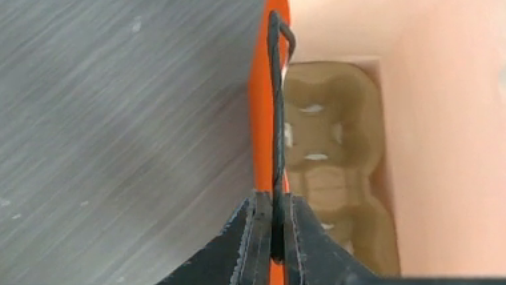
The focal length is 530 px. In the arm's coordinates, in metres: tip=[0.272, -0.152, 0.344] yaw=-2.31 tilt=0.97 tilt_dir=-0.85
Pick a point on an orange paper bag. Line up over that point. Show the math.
Orange paper bag: pixel (428, 3)
Where the gripper would land: (222, 186)
Gap right in the picture ≈ 0.107 m
Gap up in the picture ≈ 0.105 m
Picture right, in the arm's axes = (cos(yaw), sin(yaw)) = (cos(-2.31), sin(-2.31)) = (-0.674, -0.739)
Picture up, in the arm's axes = (-sin(yaw), cos(yaw)) = (0.739, -0.674)
Move = gap right × picture right + gap up × picture up = 0.107 × (-0.674, -0.739) + 0.105 × (0.739, -0.674) = (0.005, -0.150) m
Goal = tip + move = (0.272, -0.152) + (0.005, -0.150) = (0.277, -0.302) m
Distance to move = √(0.005² + (-0.150)²) = 0.150 m
Lined up already (within 0.02 m)? 0.150 ≥ 0.02, so no
